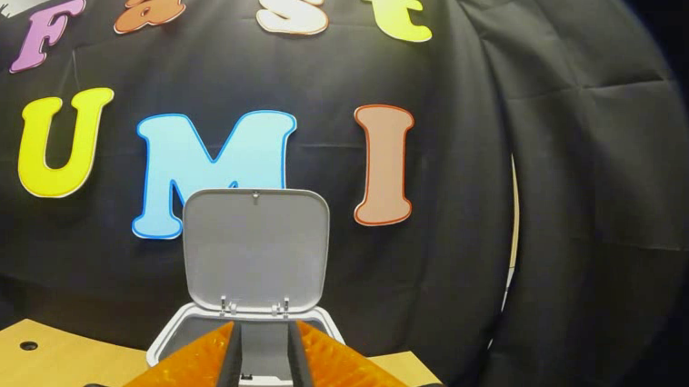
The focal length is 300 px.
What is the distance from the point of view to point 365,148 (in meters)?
0.619

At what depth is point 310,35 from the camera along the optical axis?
60.8cm

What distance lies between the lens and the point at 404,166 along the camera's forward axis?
65.4 centimetres

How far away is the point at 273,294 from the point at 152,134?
0.438m

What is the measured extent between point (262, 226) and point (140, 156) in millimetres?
367

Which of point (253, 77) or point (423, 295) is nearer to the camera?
point (253, 77)

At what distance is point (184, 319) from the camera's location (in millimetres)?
301

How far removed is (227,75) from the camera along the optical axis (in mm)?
546

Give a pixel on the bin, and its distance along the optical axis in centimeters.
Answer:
(177, 326), 27.2 centimeters

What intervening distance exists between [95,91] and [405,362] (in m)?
1.085

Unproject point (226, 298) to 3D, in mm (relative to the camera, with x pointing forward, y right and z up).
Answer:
(351, -155, -166)

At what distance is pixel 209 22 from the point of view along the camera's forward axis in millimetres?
542

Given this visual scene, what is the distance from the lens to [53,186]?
0.398 meters

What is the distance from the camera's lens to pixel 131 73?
481 millimetres

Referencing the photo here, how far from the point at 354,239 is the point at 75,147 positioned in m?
0.673

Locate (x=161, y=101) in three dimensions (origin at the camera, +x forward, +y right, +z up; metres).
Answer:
(0.502, -0.377, 0.234)

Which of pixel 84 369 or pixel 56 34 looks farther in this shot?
pixel 56 34
